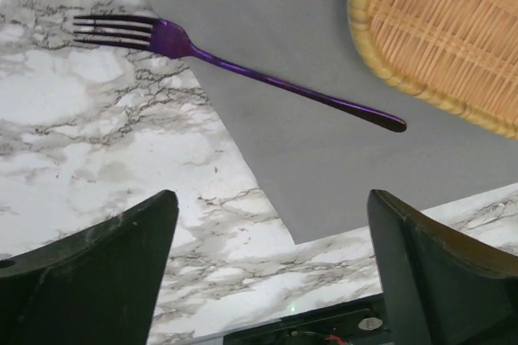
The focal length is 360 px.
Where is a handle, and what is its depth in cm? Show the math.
Location: (371, 114)
Opposite edges: (192, 49), (405, 128)
Apparent size = √((405 − 192)² + (128 − 49)²) = 227 px
Physical size ≈ 15.8 cm
Distance = focal length × physical size ÷ apparent size = 360 × 15.8 ÷ 227 = 25.1 cm
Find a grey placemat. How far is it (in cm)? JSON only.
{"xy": [255, 1], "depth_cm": 20.5}
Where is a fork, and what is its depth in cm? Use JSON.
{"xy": [138, 32], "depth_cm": 21.5}
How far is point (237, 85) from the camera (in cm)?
23.9
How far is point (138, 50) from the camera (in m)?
0.22
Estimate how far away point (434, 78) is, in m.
0.22
